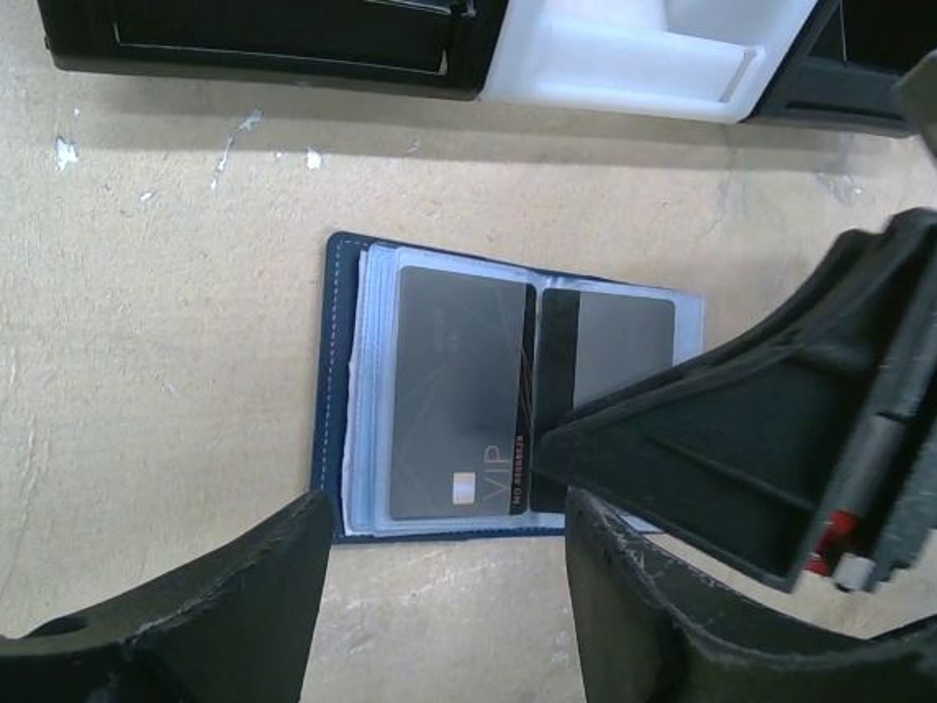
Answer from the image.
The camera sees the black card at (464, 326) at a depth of 22.4 cm.
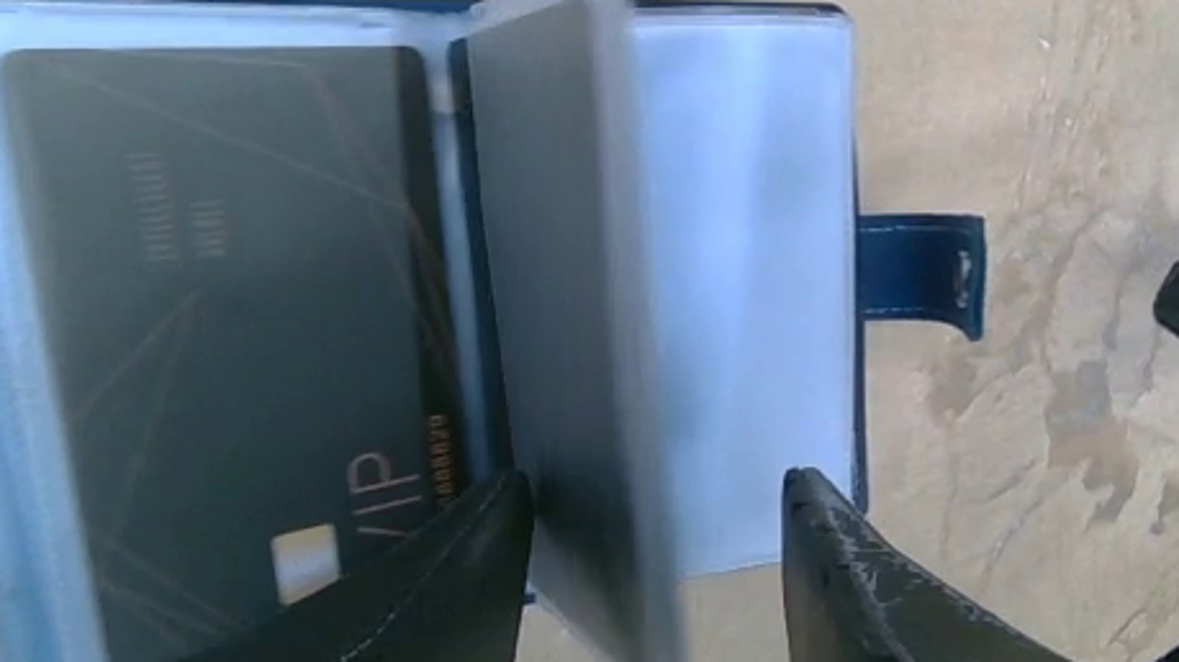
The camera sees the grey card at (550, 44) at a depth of 13.2 cm.
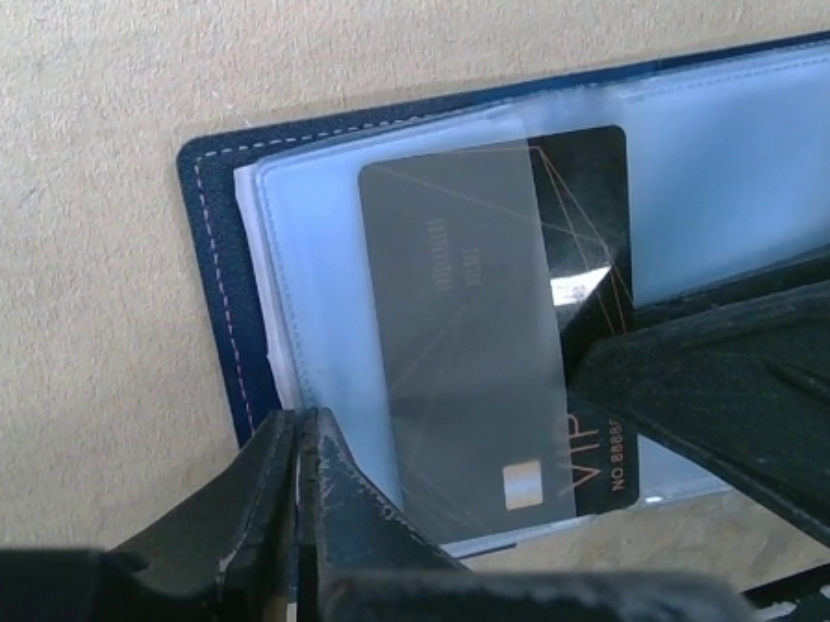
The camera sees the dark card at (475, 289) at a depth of 14.5 cm.
